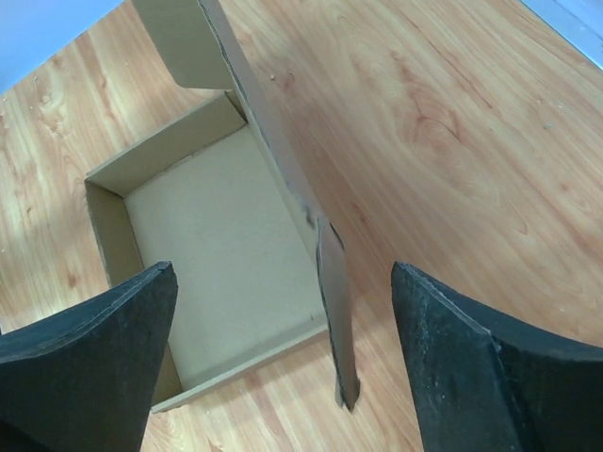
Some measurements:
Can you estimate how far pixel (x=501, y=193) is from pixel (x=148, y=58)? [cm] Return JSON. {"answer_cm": 46}
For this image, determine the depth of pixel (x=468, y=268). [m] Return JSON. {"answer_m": 0.37}
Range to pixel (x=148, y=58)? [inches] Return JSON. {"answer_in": 21}
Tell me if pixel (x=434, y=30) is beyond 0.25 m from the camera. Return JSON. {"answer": true}
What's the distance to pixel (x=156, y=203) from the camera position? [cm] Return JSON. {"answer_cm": 47}
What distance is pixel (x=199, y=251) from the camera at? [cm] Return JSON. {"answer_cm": 44}
